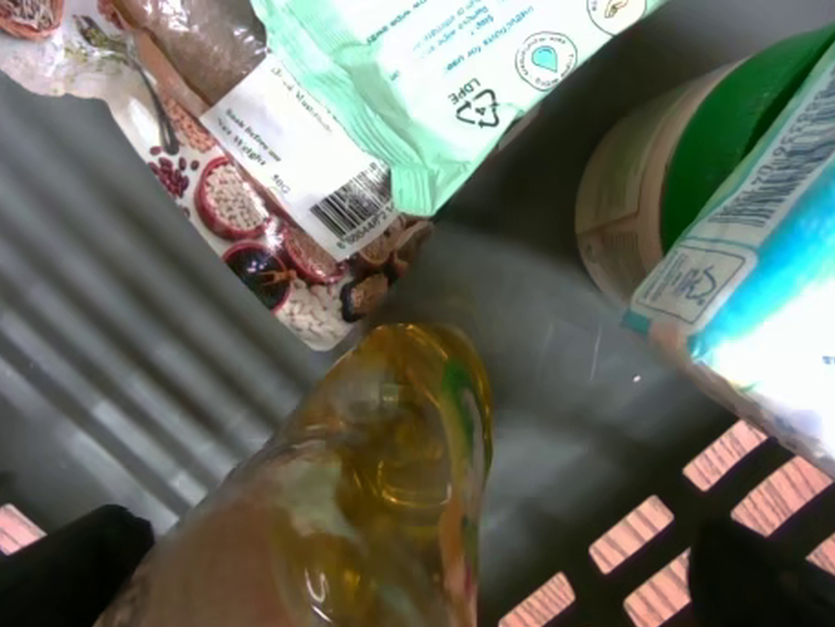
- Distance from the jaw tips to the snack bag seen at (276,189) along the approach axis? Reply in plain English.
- About 2.8 in, forward only.
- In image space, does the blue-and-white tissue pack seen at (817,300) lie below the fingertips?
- No.
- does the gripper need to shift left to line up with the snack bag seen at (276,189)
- Yes.
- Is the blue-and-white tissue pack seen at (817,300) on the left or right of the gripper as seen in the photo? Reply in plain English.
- Confirmed: right.
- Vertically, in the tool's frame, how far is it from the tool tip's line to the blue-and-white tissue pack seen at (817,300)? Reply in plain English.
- Around 1.7 in up, I think.
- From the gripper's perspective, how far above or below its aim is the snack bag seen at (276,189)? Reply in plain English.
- Move 1.6 in up.
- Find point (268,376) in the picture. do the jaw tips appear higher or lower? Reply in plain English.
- In the picture, the jaw tips appear lower than point (268,376).
